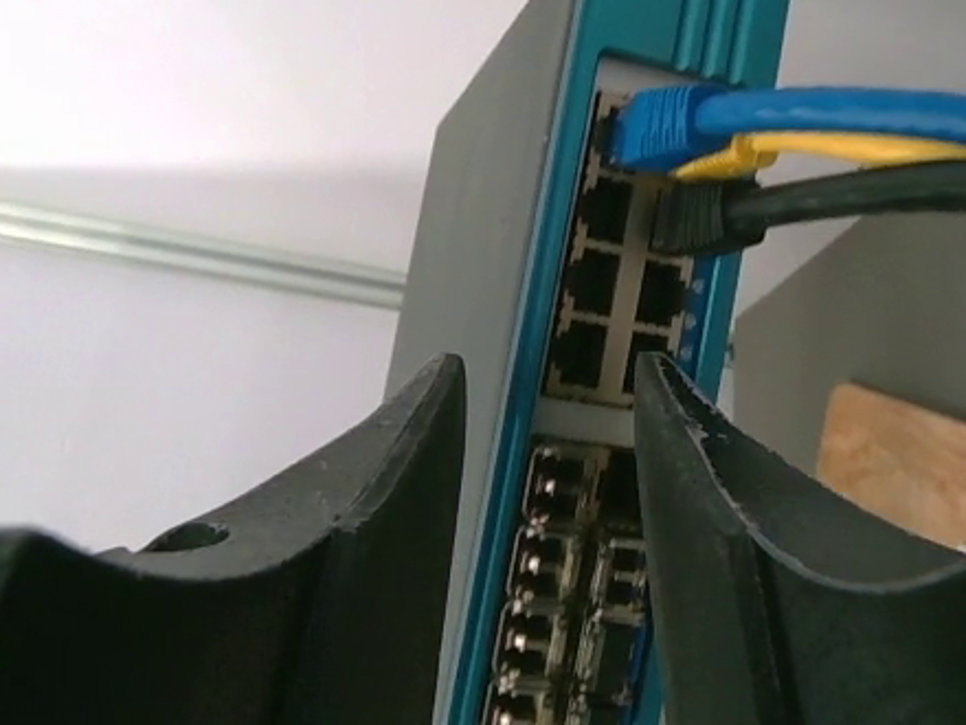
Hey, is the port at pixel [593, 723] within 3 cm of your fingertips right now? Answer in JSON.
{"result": false}

